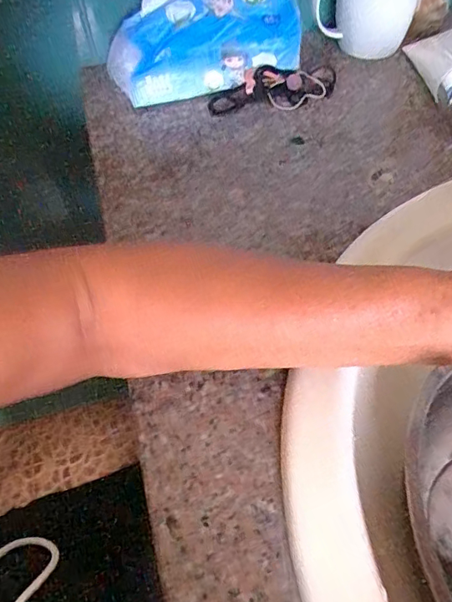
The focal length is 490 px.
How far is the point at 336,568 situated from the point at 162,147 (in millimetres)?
377

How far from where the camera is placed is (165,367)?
29.7 centimetres

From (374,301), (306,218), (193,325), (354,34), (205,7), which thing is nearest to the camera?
(374,301)

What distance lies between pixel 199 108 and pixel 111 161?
111mm

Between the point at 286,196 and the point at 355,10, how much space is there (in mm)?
251

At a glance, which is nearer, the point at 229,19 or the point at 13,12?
the point at 13,12

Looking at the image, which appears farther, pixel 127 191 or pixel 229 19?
pixel 229 19

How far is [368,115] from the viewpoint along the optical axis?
473 millimetres

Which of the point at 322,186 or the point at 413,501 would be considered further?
the point at 322,186

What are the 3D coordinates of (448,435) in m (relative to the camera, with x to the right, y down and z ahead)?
(0.173, 0.105, 0.375)

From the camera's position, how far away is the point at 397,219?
379 millimetres

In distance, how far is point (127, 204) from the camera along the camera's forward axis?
426 mm

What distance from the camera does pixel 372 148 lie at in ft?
1.465

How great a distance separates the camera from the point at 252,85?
505mm

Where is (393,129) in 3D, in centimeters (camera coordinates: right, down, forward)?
(16.0, -16.4, 46.1)

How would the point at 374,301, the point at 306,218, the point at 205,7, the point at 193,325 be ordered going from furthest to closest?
1. the point at 205,7
2. the point at 306,218
3. the point at 193,325
4. the point at 374,301

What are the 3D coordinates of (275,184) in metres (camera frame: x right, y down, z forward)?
(0.043, -0.103, 0.428)

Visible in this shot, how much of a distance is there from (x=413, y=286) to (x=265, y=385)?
0.389ft

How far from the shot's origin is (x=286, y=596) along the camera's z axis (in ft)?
0.793

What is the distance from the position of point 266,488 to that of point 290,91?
1.299ft

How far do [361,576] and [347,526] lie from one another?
2.3cm

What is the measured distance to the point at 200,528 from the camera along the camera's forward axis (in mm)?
262

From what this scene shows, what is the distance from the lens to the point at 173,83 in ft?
1.615
